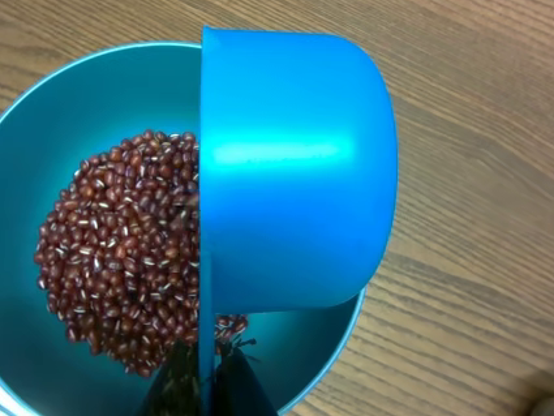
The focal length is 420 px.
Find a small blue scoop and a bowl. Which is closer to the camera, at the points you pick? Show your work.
Small blue scoop: pixel (297, 162), depth ~ 9.3 cm
Bowl: pixel (124, 91), depth ~ 20.4 cm
Comparison: 9.3 < 20.4
Closer: small blue scoop
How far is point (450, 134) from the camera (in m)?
0.303
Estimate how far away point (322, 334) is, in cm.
17.7
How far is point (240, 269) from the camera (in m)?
0.100
